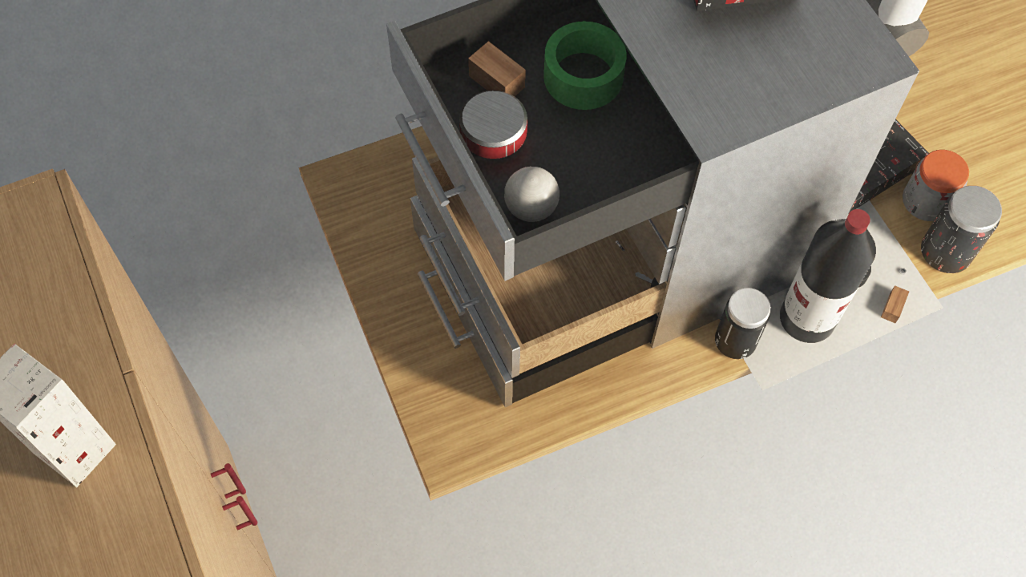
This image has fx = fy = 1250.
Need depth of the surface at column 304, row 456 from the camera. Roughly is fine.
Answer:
Roughly 2.7 m from the viewpoint.
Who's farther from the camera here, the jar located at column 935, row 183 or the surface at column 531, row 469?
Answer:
The surface at column 531, row 469 is farther.
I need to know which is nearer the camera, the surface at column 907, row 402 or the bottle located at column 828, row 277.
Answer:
The bottle located at column 828, row 277.
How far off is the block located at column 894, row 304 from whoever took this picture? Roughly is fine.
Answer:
The camera is 1.9 m from the block located at column 894, row 304.
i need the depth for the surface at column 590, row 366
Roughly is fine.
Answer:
About 1.9 m.
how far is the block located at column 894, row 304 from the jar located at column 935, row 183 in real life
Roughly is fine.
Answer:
approx 0.2 m
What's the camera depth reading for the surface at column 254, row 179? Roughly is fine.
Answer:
Its depth is about 3.0 m.
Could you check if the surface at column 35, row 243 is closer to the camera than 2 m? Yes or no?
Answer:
yes
